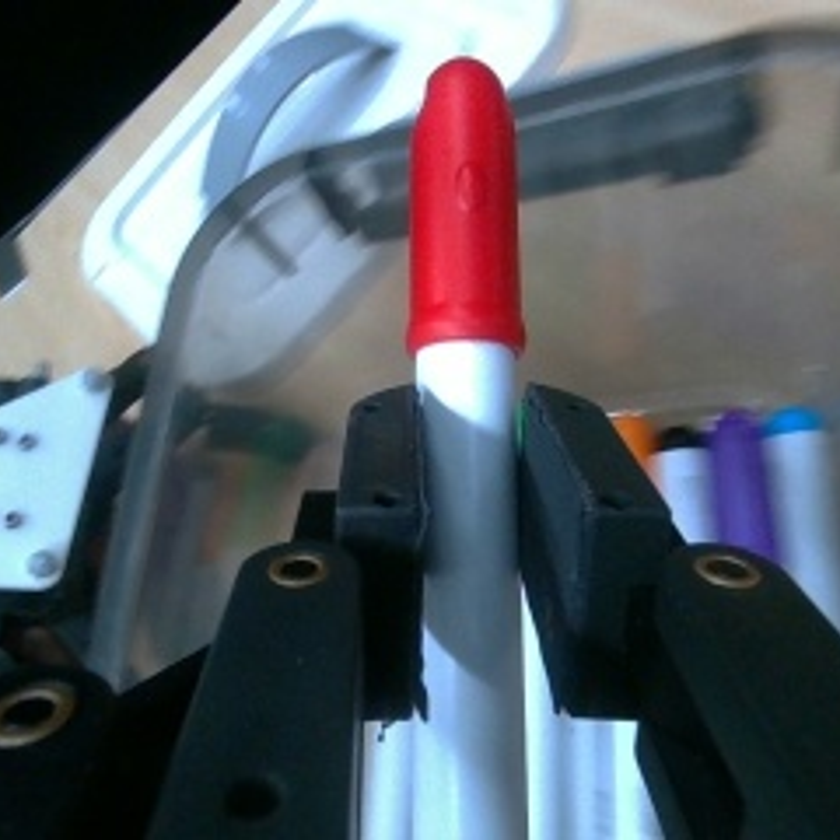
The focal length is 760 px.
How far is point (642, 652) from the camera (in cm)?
7.3
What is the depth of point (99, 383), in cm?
20.7
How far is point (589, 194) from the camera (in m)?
0.176
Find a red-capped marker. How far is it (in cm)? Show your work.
Pixel: (463, 225)
Opposite edges: (411, 204), (516, 204)
Apparent size = 516 − 411 = 105 px
Physical size ≈ 1.6 cm
Distance from the camera = focal length × physical size ÷ apparent size = 760 × 1.6 ÷ 105 = 11.6 cm
